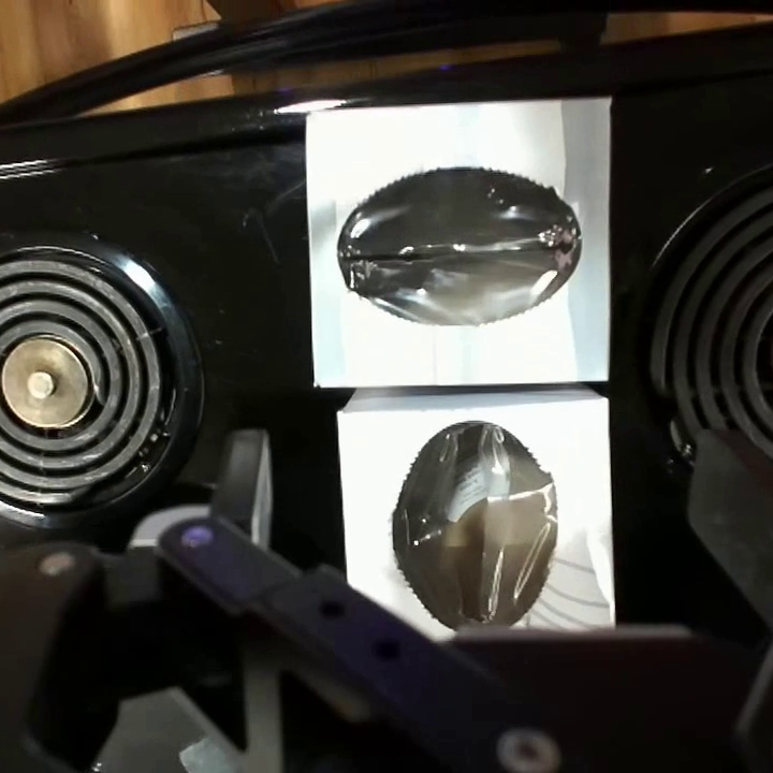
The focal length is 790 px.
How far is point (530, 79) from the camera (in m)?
0.42
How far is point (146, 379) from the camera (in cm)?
46.9
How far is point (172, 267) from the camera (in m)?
0.46
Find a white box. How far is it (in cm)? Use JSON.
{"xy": [552, 420], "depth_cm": 32.1}
